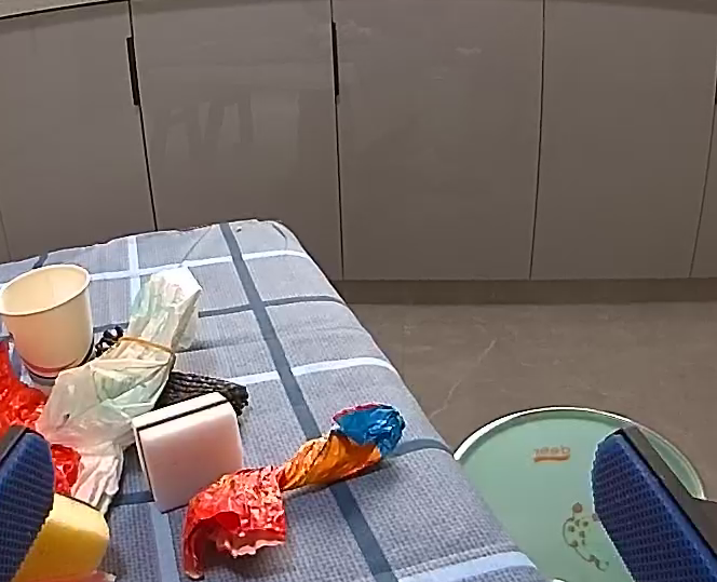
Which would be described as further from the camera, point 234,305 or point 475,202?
point 475,202

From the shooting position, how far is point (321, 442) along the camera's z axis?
1.259ft

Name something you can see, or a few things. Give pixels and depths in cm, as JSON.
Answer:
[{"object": "yellow sponge", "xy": [65, 542], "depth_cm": 28.5}, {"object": "red wrapper", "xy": [234, 515], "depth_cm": 31.0}, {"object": "green round basin", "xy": [556, 510], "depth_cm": 62.7}]

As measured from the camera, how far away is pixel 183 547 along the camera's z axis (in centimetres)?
31.3

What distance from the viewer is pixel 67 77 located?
1.320 m

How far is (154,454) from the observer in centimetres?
34.7

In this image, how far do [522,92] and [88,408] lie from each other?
3.743 feet

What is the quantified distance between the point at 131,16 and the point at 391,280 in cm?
81.5

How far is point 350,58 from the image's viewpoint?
1279 mm

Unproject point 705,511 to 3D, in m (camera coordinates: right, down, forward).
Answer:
(0.054, 0.035, 0.090)

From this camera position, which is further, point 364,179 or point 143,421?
point 364,179

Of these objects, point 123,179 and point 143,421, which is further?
point 123,179

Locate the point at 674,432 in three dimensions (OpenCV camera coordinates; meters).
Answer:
(0.582, 0.266, 1.115)

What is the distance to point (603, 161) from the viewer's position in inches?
52.97

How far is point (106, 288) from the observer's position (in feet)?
1.984

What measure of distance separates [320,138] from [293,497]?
1082mm

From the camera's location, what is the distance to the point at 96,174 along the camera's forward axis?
142.7 centimetres

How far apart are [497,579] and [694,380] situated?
3.659 feet
